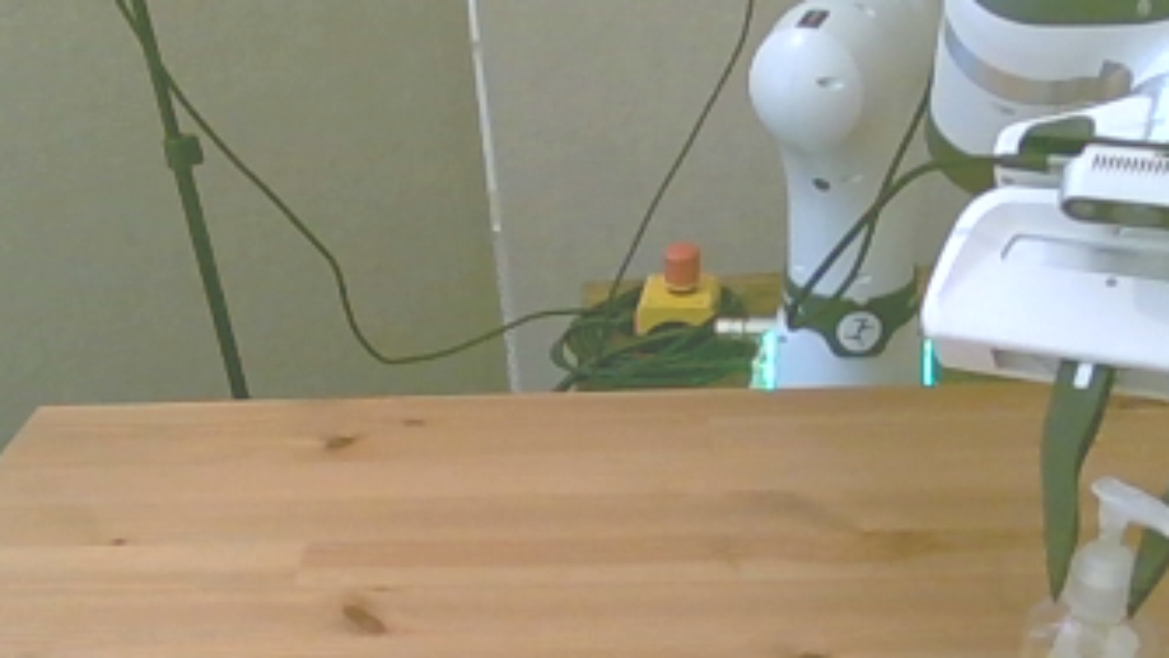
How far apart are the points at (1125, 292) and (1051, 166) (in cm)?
6.5
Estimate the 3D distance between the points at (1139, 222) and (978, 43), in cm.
11.3
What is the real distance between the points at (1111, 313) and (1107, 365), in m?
0.024
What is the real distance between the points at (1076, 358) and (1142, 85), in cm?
12.6
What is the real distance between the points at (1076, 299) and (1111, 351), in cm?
2.9
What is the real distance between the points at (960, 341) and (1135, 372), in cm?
7.5
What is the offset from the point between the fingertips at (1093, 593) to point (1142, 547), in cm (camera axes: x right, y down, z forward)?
1.5, -1.9, -1.2
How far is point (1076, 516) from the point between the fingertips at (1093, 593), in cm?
3.2
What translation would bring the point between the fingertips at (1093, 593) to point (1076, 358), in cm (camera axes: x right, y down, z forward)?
0.2, -9.7, 2.7
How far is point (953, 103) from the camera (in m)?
0.671
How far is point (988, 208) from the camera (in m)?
0.607
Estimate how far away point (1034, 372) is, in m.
0.609
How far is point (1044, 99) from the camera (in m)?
0.632
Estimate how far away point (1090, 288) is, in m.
0.582
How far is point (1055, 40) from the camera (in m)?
0.595
